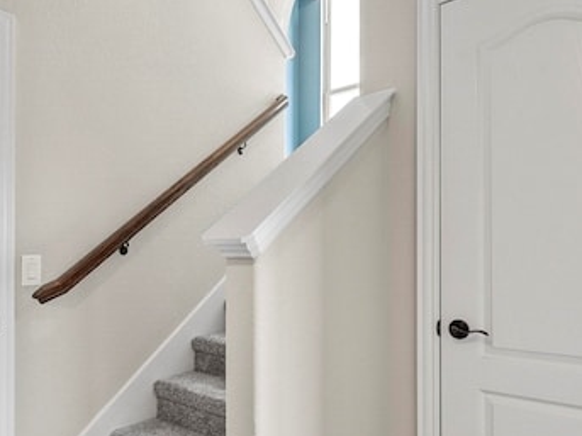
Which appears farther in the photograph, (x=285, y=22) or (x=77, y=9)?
(x=285, y=22)

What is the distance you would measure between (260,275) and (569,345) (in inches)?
37.5

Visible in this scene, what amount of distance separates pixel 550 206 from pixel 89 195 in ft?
5.66

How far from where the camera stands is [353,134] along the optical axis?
1730mm

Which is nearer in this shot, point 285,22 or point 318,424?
point 318,424

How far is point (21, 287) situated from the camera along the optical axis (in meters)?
1.91

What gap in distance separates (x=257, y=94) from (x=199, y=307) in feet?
4.45

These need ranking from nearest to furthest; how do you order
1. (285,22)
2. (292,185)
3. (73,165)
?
(292,185), (73,165), (285,22)

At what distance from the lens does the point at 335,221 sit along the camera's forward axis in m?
1.67

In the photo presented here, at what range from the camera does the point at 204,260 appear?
9.06 ft

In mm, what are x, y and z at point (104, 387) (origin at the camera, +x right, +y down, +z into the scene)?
(-825, 749, 2189)

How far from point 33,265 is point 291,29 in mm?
2793

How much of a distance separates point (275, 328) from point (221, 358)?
1160 mm

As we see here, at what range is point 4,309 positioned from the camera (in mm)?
1844

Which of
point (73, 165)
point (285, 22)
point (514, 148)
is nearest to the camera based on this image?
point (514, 148)

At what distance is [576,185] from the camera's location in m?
1.64

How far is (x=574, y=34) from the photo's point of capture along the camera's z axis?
1671mm

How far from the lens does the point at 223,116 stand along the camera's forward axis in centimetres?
297

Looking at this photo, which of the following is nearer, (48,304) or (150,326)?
(48,304)

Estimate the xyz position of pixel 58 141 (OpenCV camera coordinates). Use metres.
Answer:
(-0.97, -0.32, 2.09)

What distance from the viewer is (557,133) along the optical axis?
1.68m

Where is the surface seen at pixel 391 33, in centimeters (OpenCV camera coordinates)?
(35, -67, 203)

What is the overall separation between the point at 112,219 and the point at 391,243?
1.21 meters
